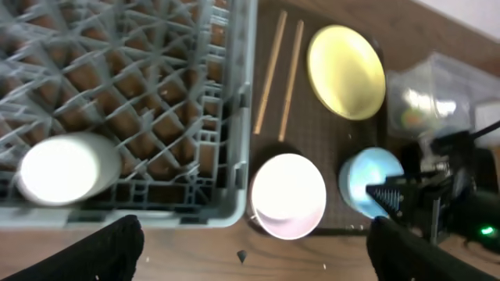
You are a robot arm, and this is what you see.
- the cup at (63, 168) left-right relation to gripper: Left.
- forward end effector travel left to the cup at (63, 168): 11.1 cm.
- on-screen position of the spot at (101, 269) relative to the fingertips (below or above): Below.
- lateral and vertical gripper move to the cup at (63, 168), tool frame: 16.0 cm to the left, 4.4 cm down.
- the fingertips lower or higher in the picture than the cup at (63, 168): Lower.
